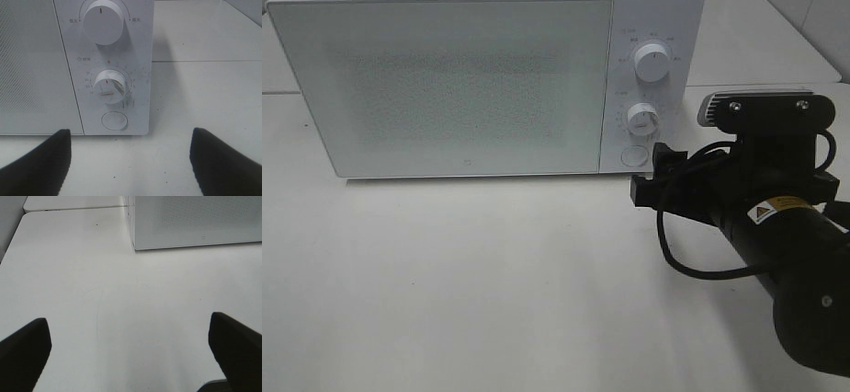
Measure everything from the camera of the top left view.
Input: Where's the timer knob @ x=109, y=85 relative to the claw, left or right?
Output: left
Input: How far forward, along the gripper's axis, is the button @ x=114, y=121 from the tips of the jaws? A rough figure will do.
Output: about 146 mm
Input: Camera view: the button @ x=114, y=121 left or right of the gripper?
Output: left
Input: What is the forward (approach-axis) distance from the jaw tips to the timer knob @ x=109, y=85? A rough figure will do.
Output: about 111 mm
